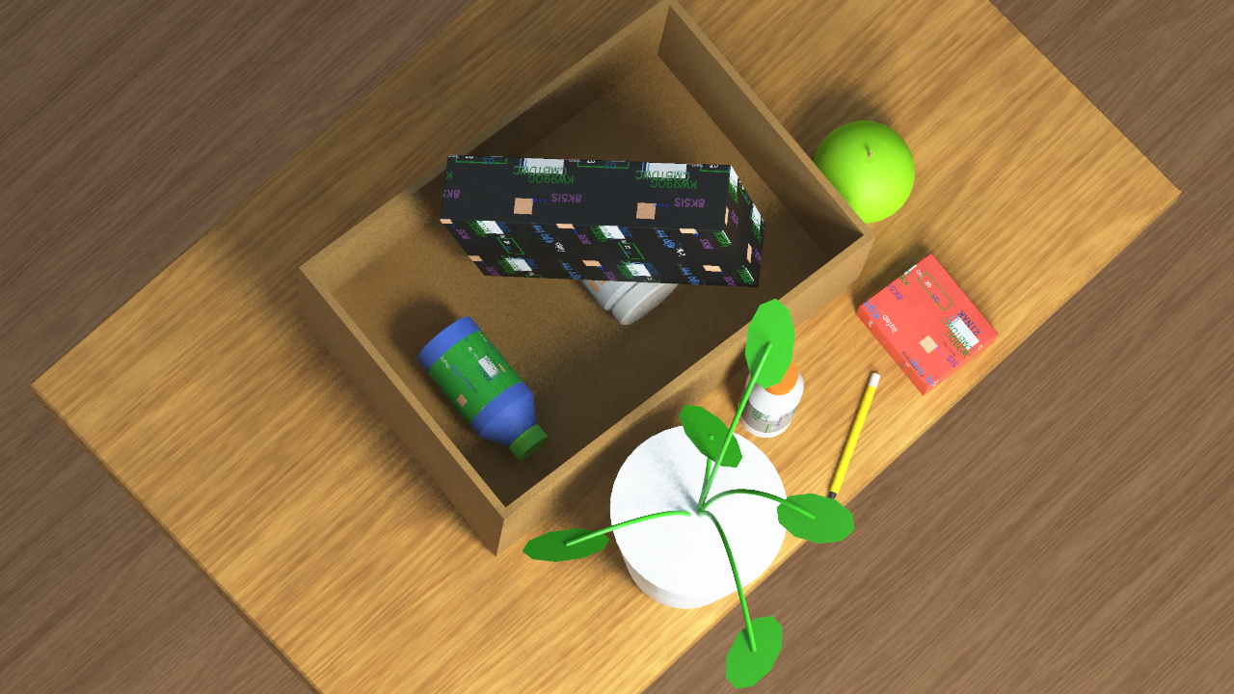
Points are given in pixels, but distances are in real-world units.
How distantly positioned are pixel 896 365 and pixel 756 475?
22.2 cm

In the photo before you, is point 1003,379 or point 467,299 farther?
point 1003,379

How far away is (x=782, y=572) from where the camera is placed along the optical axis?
4729 mm

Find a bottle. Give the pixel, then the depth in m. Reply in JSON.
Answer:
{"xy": [772, 404], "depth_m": 3.711}

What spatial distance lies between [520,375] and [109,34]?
1.195 meters

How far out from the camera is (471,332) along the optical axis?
12.275ft

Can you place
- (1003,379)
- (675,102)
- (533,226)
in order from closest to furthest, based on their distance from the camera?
1. (533,226)
2. (675,102)
3. (1003,379)

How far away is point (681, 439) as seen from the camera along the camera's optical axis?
3654mm

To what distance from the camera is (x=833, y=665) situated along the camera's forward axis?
470.5 centimetres

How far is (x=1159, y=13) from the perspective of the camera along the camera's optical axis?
4935mm

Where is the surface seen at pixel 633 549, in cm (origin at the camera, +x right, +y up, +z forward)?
(1.3, -15.8, 362.5)

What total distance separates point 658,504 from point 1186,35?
1.484 meters

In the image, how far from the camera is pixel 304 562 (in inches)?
146.89

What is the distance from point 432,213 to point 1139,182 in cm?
59.1

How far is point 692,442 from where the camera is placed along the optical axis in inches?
143.84

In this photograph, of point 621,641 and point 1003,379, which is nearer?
point 621,641

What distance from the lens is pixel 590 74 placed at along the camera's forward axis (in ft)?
12.386

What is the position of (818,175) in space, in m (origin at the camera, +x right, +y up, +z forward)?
(0.162, 0.137, 3.731)
